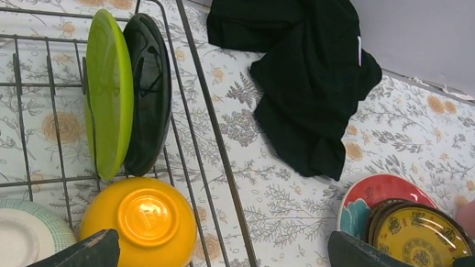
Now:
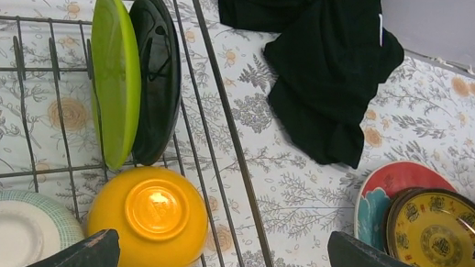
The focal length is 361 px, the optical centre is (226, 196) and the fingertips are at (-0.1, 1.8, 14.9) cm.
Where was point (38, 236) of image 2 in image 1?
[34, 242]
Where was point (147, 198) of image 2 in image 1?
[138, 206]
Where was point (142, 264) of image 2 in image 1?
out of view
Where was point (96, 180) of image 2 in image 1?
[89, 190]
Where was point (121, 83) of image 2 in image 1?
[114, 98]
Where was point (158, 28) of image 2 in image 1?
[150, 48]
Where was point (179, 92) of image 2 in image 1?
[169, 107]
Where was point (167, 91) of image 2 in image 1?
[158, 106]
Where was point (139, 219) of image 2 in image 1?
[131, 226]
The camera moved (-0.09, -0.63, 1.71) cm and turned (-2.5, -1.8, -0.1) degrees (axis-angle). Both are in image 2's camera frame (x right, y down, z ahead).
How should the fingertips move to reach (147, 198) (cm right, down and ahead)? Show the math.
Same point in image 1: (138, 206)
Lens distortion: small
Corrected for the turn = (138, 206) rotated by (2.5, 1.8, 0.1) degrees = (150, 190)
Parallax in y = 190 - 198 = -8 px, too small to triangulate
Depth ≈ 28.8 cm
Right of the camera = (x - centre x) × depth / focal length = (147 - 226) × 28.8 / 361 = -6.3 cm
Down from the camera = (y - centre y) × depth / focal length = (198 - 196) × 28.8 / 361 = 0.2 cm
From the fingertips = (right, down, depth) - fingertips = (-6.3, 0.2, 28.8) - (-0.1, 1.8, 14.9) = (-6.2, -1.6, 13.9) cm
Would closing now pinch that exact spot? no
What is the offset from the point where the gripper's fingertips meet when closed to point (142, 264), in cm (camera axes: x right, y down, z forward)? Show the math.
Same point in image 1: out of view, so can't triangulate
Depth ≈ 28.7 cm
Right of the camera = (x - centre x) × depth / focal length = (142 - 226) × 28.7 / 361 = -6.7 cm
Down from the camera = (y - centre y) × depth / focal length = (264 - 196) × 28.7 / 361 = 5.4 cm
From the fingertips = (right, down, depth) - fingertips = (-6.7, 5.4, 28.7) - (-0.1, 1.8, 14.9) = (-6.6, 3.6, 13.8) cm
Would closing now pinch that exact spot? no
